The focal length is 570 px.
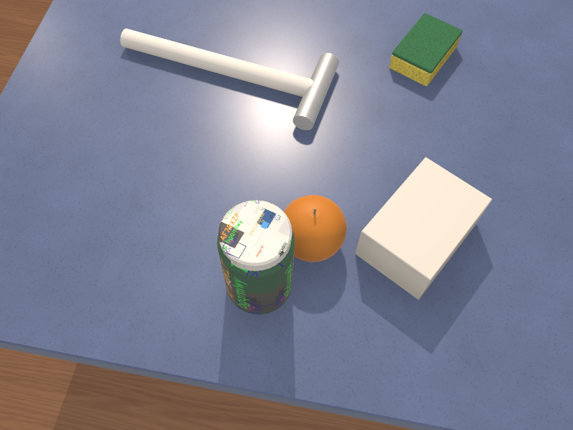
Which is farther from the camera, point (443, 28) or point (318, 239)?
point (443, 28)

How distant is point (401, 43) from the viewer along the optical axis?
742mm

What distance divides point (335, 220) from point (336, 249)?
32mm

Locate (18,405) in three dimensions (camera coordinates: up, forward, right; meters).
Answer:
(-0.428, 1.270, -0.603)

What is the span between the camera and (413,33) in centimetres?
75.1

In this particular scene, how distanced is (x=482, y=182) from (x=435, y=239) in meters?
0.14

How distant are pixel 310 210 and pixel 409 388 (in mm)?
202

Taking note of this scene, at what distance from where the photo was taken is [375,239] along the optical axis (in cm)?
57.6

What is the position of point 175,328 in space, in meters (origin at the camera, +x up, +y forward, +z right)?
(-0.117, 0.586, -0.115)

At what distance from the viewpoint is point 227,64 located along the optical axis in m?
0.73

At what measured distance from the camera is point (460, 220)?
0.59 m

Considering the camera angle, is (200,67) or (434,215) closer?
(434,215)

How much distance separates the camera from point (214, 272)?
617 mm

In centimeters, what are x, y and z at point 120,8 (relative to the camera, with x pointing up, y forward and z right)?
(29.6, 81.1, -23.9)

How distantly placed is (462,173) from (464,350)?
218 millimetres

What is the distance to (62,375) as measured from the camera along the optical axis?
1.30 meters

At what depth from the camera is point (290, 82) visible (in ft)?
2.35

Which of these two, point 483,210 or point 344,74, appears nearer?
point 483,210

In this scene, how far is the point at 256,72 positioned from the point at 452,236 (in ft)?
1.07

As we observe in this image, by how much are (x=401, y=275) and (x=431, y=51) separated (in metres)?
0.32

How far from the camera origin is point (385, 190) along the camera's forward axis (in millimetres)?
669
